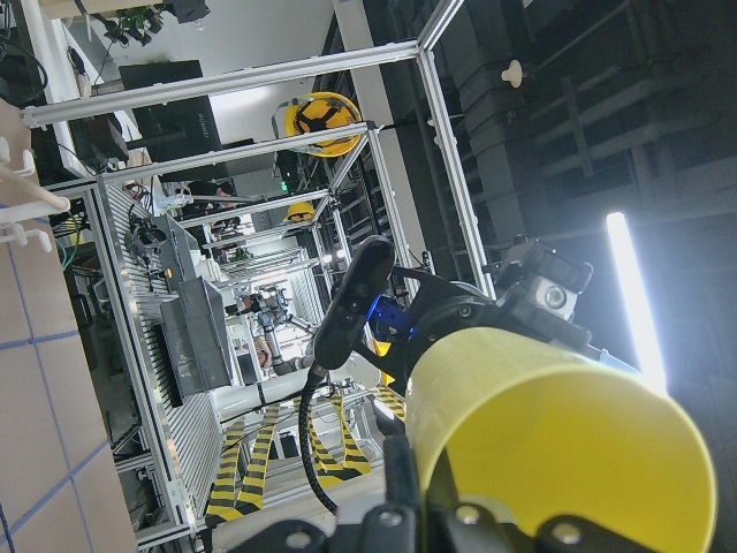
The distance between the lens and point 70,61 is 2.088 m.
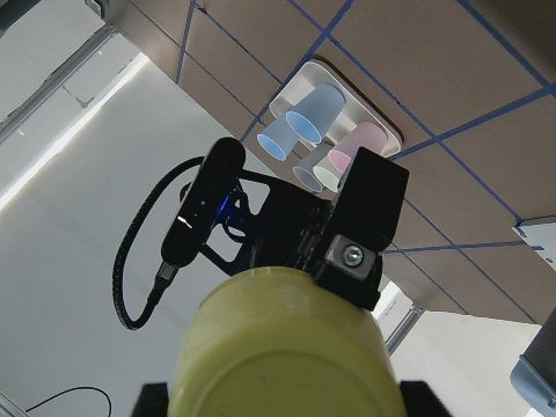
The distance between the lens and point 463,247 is 1.105 m.
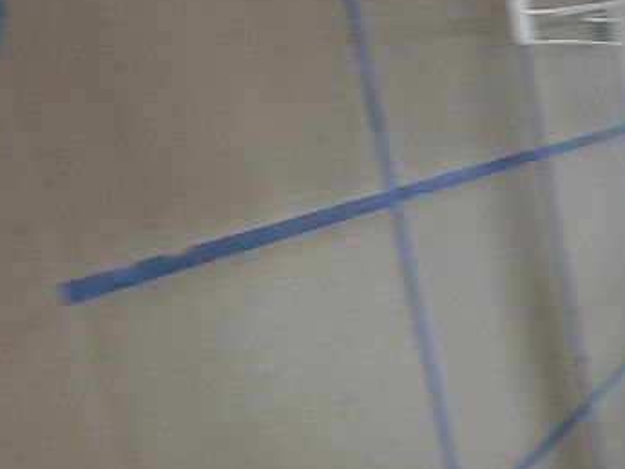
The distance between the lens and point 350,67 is 0.582 m.
